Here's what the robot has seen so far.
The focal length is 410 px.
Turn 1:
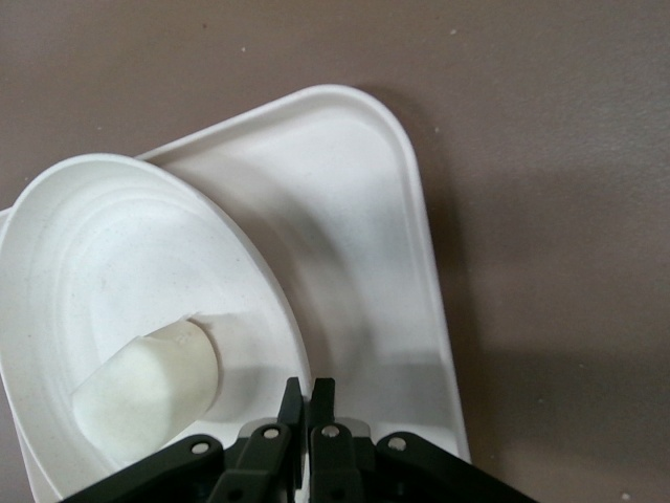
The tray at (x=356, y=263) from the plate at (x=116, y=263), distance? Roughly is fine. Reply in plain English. The segment joining the tray at (x=356, y=263) and the plate at (x=116, y=263) has a length of 125 millimetres.
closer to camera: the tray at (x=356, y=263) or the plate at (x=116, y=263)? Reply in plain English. In the comparison between the tray at (x=356, y=263) and the plate at (x=116, y=263), the closer to the camera is the tray.
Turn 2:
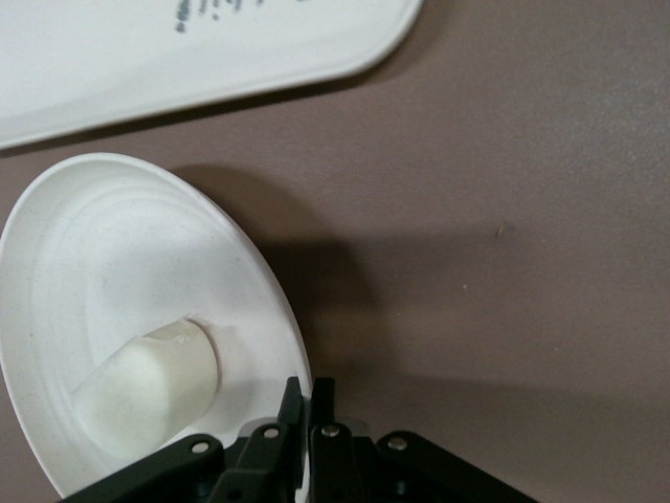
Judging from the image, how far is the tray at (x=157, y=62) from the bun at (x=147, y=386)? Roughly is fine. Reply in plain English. In the real scene, the tray at (x=157, y=62) and the bun at (x=147, y=386) are separated by 145 millimetres, point to point.
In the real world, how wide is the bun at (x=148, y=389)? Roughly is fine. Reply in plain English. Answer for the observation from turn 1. To grasp the bun at (x=148, y=389), the gripper must open about 41 millimetres.
